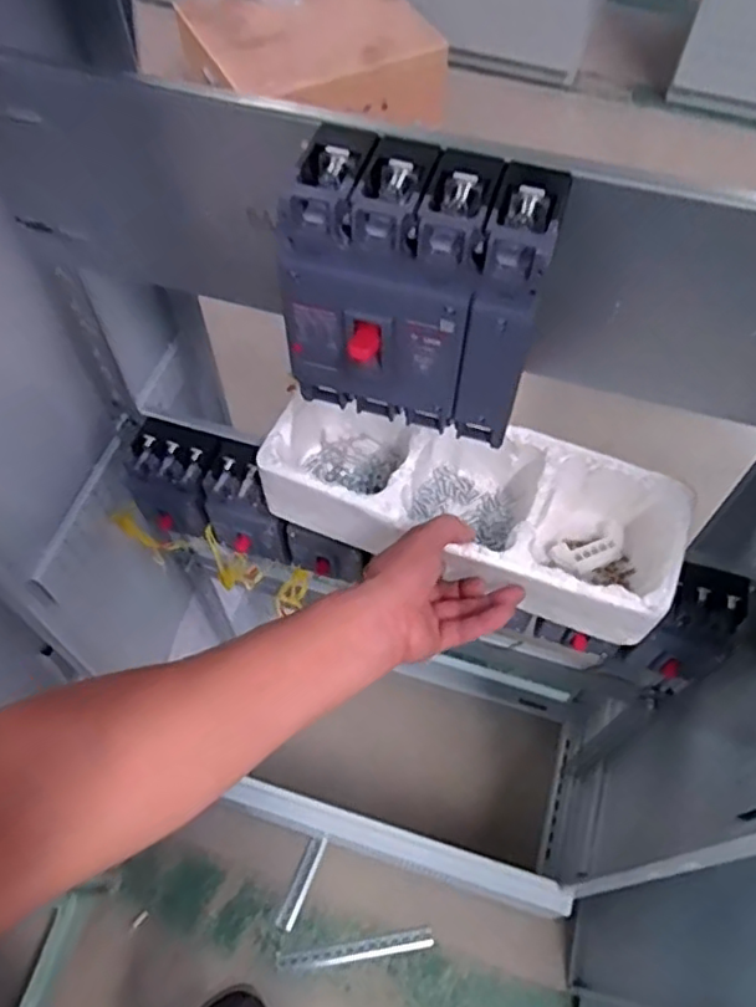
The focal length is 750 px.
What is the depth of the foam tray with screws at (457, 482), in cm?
63.1
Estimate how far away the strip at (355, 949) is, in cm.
132.2
